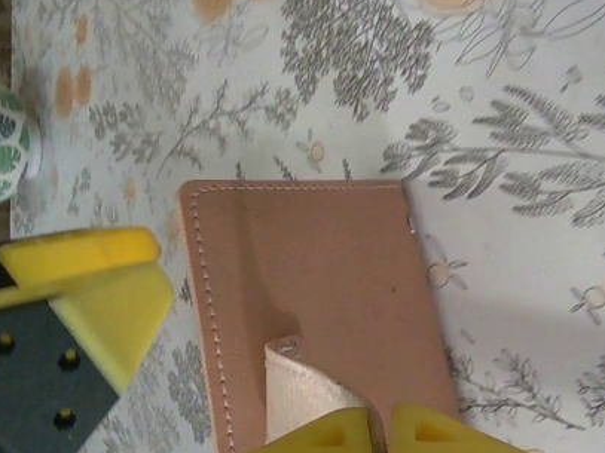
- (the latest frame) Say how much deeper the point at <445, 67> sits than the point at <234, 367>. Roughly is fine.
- approximately 30 mm
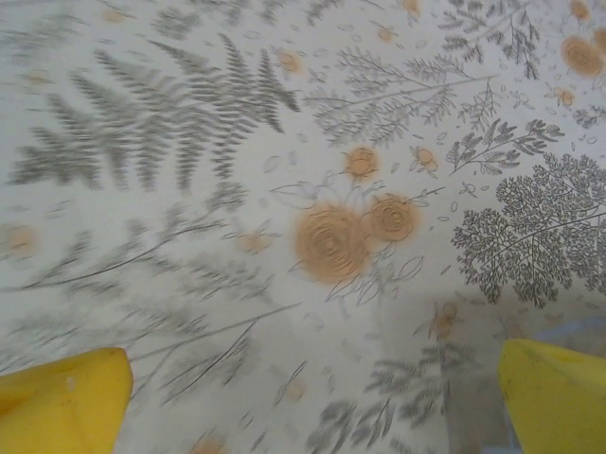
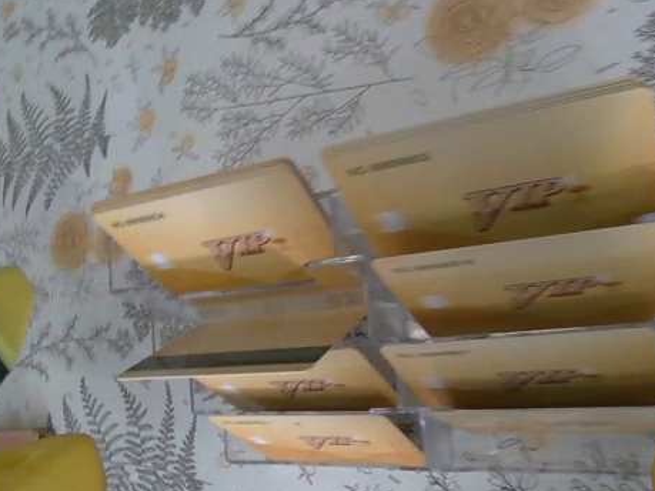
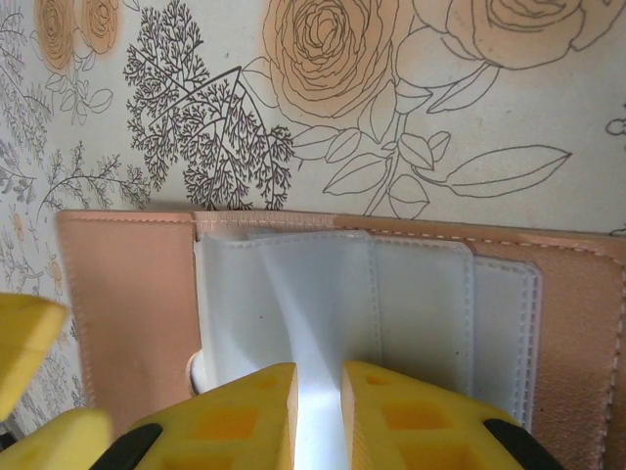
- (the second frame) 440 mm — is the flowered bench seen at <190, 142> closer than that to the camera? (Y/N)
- Y
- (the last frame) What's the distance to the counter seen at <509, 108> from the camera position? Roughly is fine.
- approximately 66 mm
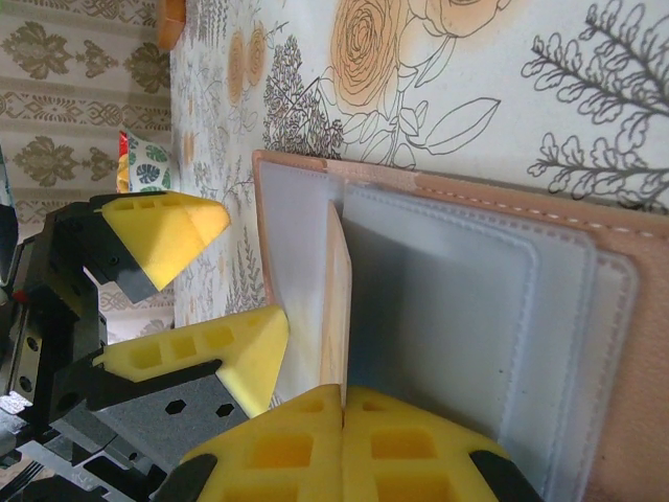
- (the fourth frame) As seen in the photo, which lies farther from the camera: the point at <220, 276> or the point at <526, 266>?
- the point at <220, 276>
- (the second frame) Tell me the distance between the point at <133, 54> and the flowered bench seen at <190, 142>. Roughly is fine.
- approximately 66 mm
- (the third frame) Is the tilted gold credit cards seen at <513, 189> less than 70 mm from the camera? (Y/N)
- N
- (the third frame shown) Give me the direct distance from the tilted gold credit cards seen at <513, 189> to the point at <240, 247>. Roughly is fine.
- approximately 96 mm
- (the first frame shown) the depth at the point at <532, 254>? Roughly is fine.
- approximately 158 mm
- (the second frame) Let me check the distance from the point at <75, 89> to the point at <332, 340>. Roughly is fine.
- approximately 194 mm
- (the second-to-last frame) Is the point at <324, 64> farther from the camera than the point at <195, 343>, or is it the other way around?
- the point at <195, 343>
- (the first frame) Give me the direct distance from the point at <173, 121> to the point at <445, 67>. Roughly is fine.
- approximately 182 mm
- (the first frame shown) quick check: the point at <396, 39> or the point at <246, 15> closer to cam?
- the point at <396, 39>
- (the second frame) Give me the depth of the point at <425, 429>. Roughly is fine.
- approximately 188 mm
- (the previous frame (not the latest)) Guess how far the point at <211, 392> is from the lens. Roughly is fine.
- approximately 75 mm
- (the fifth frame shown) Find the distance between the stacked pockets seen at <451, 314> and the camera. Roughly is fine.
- approximately 85 mm
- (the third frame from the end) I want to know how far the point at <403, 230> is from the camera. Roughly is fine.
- approximately 172 mm
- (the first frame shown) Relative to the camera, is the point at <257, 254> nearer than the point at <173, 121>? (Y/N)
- Y
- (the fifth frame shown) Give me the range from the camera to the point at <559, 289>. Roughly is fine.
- approximately 64 mm
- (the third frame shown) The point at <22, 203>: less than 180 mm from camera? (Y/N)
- N
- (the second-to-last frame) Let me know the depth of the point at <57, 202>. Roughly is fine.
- approximately 198 mm
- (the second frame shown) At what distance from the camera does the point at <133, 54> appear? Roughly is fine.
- approximately 214 mm
